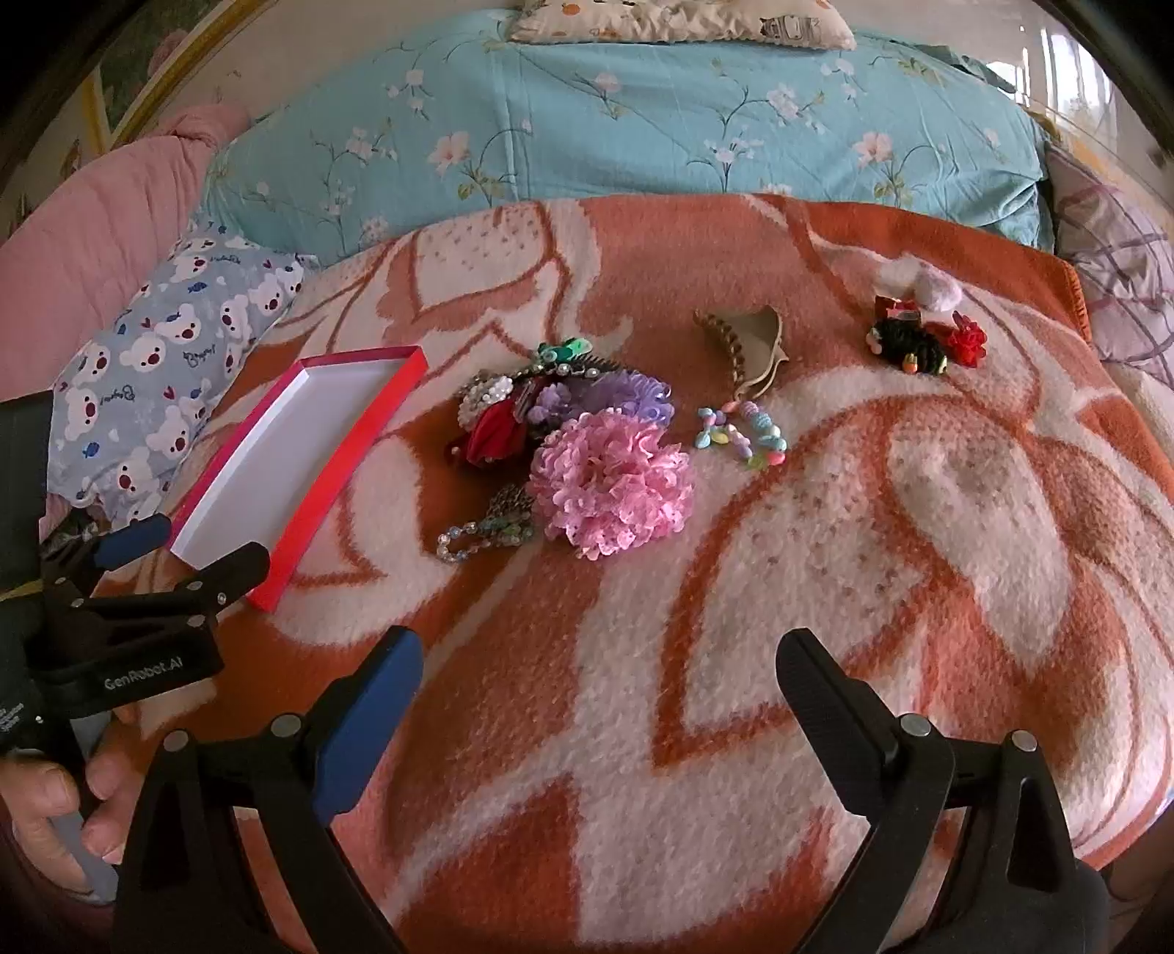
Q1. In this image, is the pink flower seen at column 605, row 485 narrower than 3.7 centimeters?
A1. No

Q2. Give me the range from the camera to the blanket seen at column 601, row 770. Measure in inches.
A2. 6.6 inches

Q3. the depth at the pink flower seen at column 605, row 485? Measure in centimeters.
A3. 24.4 centimeters

